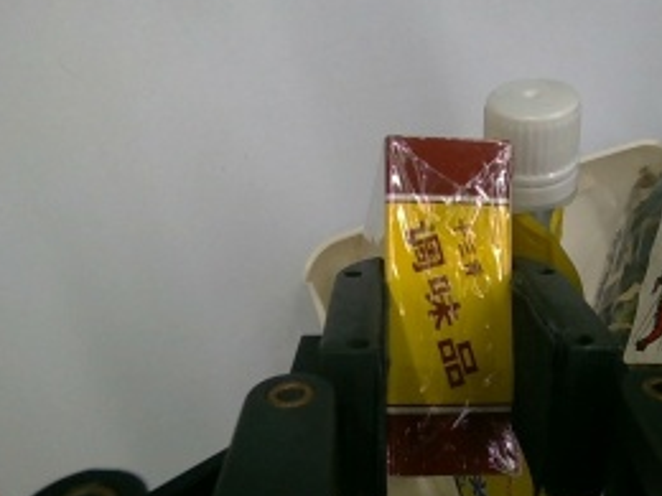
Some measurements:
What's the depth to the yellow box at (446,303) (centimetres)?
Approximately 9.9 centimetres.
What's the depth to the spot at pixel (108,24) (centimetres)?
Approximately 31.0 centimetres.
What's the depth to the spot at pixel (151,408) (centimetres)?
Approximately 28.2 centimetres.
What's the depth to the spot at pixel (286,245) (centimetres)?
Approximately 30.5 centimetres.
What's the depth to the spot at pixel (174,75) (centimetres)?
Approximately 31.1 centimetres.
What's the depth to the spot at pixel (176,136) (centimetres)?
Approximately 30.6 centimetres.
